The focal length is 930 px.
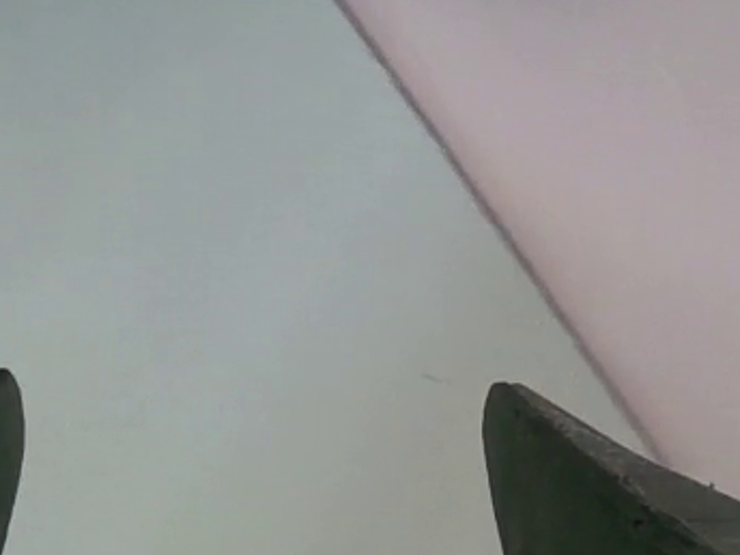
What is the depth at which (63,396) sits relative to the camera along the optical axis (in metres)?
0.222

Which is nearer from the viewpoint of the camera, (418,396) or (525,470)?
(525,470)

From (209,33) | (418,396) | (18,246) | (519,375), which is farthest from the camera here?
(519,375)

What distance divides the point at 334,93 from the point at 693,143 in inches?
3.79

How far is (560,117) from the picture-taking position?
26.4 centimetres

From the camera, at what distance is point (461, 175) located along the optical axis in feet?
1.021

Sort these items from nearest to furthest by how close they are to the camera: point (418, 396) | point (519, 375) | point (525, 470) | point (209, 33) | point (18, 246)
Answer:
point (525, 470), point (18, 246), point (209, 33), point (418, 396), point (519, 375)

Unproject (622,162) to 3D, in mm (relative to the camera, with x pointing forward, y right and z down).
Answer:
(266, 69, -32)

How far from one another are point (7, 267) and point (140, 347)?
0.137 feet

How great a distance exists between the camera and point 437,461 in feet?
1.038

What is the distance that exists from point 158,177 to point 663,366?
0.693 feet

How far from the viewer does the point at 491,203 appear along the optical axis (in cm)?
31.9

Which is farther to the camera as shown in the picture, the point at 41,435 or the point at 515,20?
the point at 515,20

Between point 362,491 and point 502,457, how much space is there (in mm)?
160

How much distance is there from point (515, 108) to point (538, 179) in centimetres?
3.2

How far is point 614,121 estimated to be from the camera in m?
0.254

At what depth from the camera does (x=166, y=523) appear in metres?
0.246

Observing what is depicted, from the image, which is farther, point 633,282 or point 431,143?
point 633,282

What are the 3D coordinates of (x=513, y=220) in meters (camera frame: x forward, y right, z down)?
(0.321, 0.047, -0.019)

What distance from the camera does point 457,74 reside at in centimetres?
27.1

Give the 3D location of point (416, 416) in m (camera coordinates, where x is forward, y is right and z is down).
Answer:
(0.307, 0.014, 0.046)

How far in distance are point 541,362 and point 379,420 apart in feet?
0.260

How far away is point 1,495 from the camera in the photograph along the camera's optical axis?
0.139 meters
